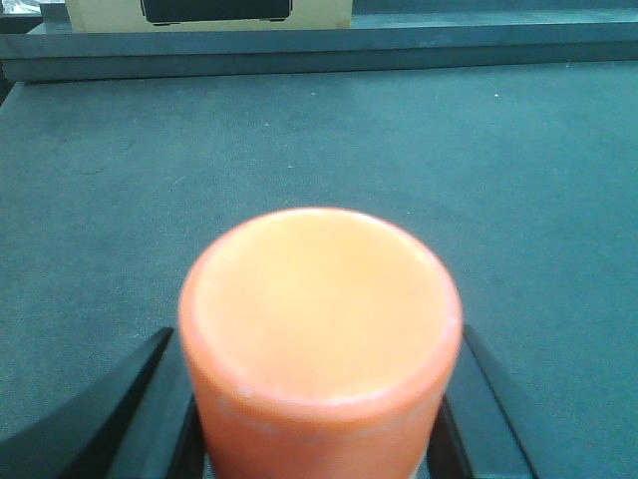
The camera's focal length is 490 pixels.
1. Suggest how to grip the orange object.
Squeeze it gently from opposite sides
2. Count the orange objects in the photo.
One
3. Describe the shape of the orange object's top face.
It is round and mostly flat with a rounded edge.
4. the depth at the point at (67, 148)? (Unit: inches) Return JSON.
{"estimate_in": 27.5}
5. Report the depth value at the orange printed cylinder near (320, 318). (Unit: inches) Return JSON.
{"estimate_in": 3.3}
